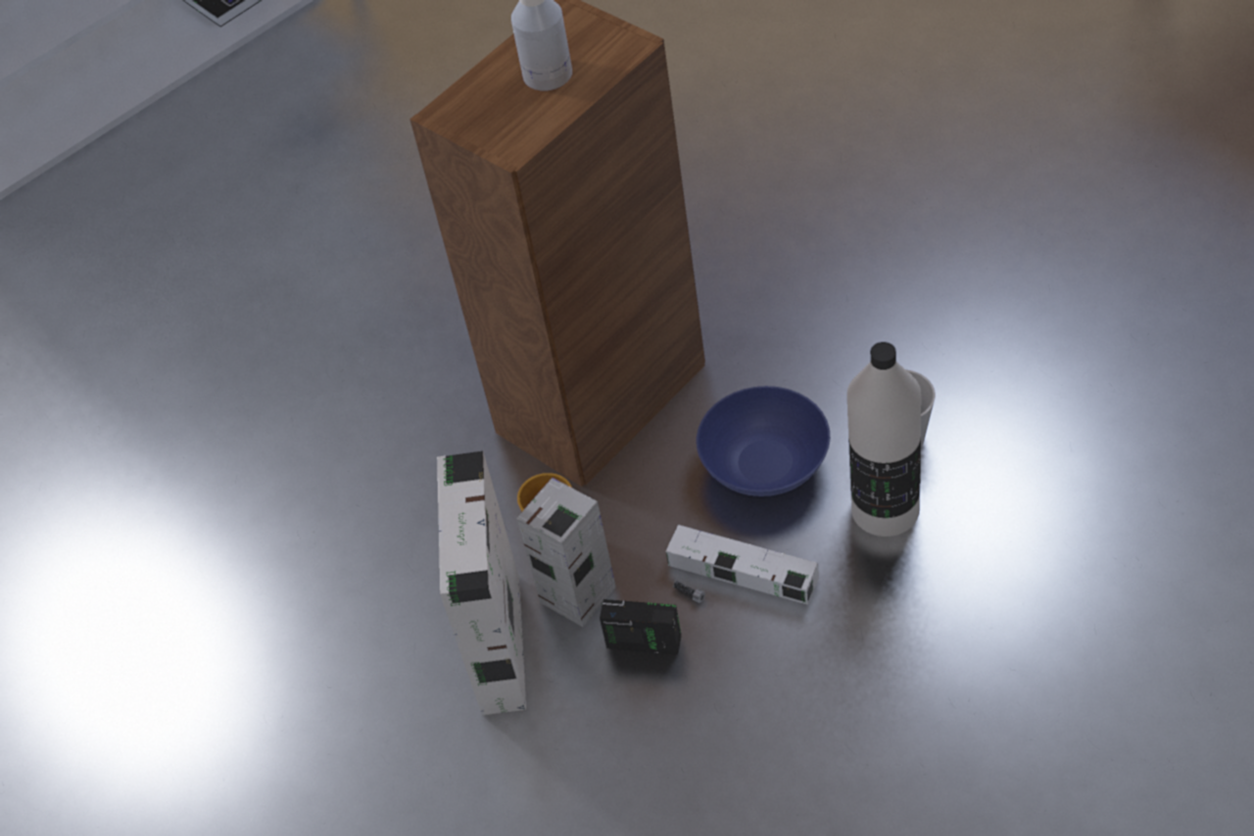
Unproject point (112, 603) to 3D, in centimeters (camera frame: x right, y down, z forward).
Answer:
(-67.5, 24.3, 249.5)

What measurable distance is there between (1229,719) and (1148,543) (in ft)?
0.842

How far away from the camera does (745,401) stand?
2534mm

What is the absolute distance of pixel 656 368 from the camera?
2530 millimetres

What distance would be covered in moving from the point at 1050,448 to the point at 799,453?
32.5 cm

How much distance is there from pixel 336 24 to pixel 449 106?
111.4cm

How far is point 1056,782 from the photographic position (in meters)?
2.182

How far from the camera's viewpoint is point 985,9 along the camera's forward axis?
302.9cm

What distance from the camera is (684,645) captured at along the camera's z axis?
92.67 inches

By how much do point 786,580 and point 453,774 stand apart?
1.542ft

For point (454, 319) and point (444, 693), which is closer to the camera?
point (444, 693)

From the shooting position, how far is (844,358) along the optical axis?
2.612m

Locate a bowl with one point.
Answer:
[763, 440]

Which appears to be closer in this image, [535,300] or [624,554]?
[535,300]

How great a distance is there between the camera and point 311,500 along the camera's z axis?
2564 mm

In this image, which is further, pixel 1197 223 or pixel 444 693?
pixel 1197 223

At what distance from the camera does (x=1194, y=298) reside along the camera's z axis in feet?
8.554

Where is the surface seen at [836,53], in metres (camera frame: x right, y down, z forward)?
(0.330, -0.576, 3.004)

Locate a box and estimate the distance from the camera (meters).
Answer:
[743,564], 2.379 meters
